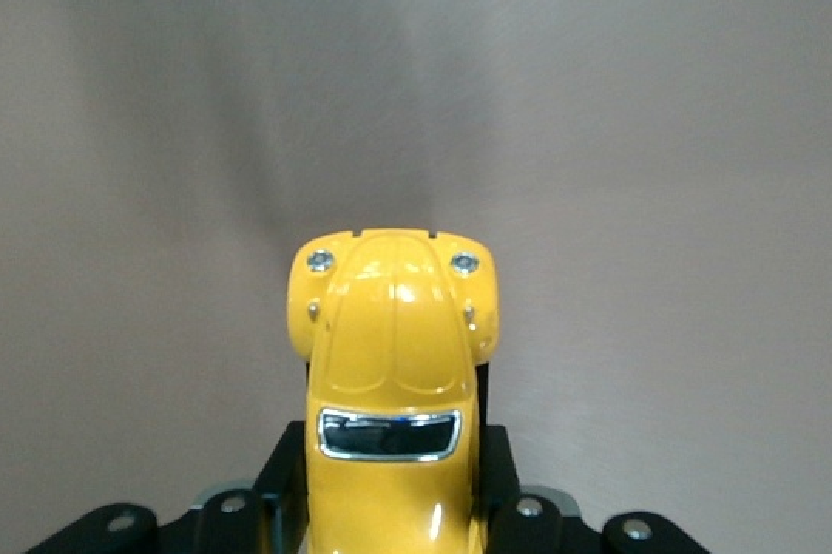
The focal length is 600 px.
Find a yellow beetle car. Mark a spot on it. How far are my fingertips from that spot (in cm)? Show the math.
Where the fingertips would meet: at (396, 479), depth: about 16.4 cm
Yellow beetle car: at (392, 307), depth: about 12.6 cm
Forward = object depth - fingertip depth = 12.6 - 16.4 = -3.8 cm
Right of the fingertips: about 0.2 cm
Down from the fingertips: about -5.1 cm
Total distance = sqrt(forward^2 + right^2 + down^2) = sqrt((-3.8)^2 + 0.2^2 + (-5.1)^2) = 6.4 cm
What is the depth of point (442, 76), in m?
0.209
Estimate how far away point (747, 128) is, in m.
0.213
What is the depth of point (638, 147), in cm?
21.4
